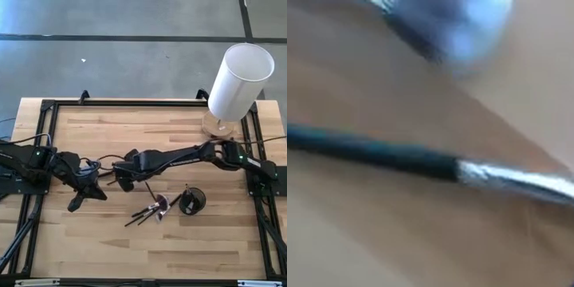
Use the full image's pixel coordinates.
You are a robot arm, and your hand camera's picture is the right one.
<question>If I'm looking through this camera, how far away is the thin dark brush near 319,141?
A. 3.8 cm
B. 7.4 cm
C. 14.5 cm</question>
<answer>C</answer>
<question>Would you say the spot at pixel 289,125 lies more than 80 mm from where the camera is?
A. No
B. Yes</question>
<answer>B</answer>
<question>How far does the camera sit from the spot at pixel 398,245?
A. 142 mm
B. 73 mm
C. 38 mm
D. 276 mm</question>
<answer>A</answer>
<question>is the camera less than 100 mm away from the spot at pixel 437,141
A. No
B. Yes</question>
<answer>A</answer>
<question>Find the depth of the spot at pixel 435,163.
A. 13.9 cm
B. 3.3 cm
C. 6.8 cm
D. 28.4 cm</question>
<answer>A</answer>
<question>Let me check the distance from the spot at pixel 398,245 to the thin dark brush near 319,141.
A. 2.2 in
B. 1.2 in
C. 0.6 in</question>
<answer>B</answer>
